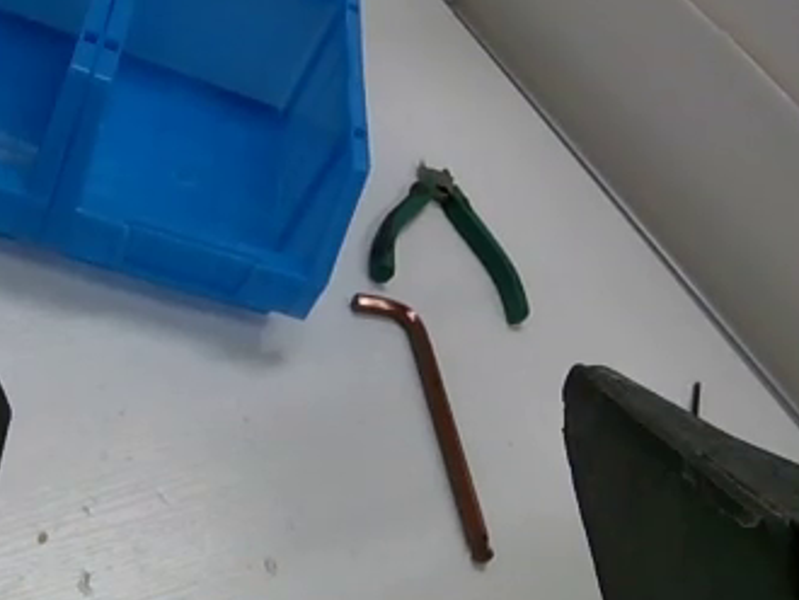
<question>Which way, and how far, should the hand shift sideways to be centered on the brown L-shaped hex key?
(A) right 0.04 m (B) left 0.04 m</question>
<answer>(A)</answer>
<question>In the approach direction, what's the distance between the fingertips and the brown L-shaped hex key?
(A) 0.42 m (B) 0.28 m (C) 0.19 m</question>
<answer>(B)</answer>
